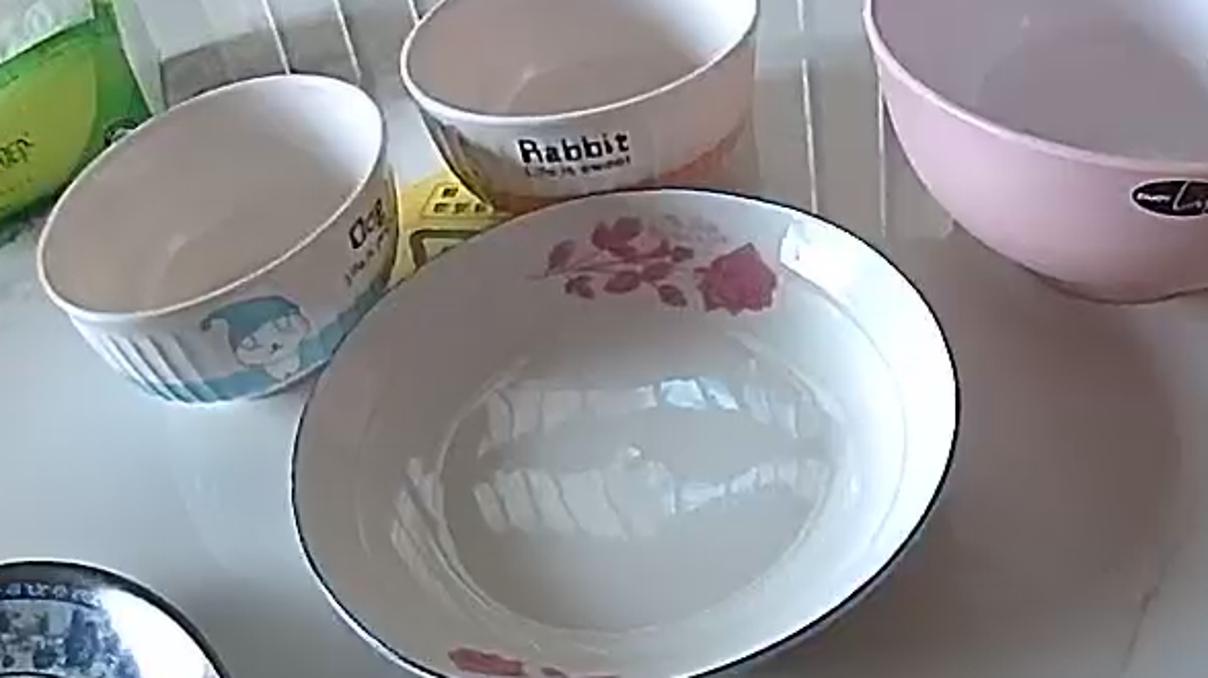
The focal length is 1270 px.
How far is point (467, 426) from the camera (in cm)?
34.9
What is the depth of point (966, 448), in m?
0.341
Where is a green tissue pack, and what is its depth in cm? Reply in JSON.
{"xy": [5, 122], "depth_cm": 41.7}
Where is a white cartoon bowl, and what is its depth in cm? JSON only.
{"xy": [218, 239], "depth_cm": 38.9}
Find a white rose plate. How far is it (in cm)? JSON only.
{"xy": [617, 444], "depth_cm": 34.9}
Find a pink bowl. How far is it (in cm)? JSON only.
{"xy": [1133, 101], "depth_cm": 38.4}
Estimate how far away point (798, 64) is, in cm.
46.5
